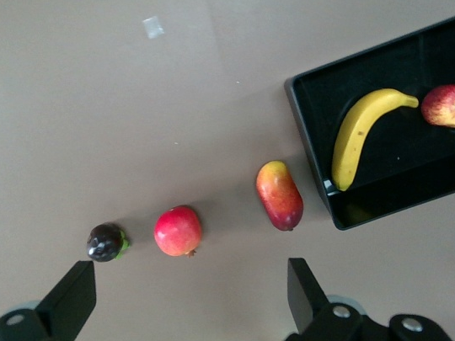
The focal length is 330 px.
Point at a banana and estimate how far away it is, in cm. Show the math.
Position in the image: (354, 140)
Edges: (332, 169), (398, 90)
Size in the image = √((398 - 332)² + (169 - 90)²) = 103 px
Actual size ≈ 16.0 cm
Distance from the camera = focal length · actual size / size in the image = 330 · 16.0 / 103 = 51.3 cm
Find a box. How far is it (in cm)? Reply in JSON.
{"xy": [402, 205], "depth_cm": 47.9}
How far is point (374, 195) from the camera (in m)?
0.531
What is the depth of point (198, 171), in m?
0.565
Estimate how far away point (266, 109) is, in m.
0.543
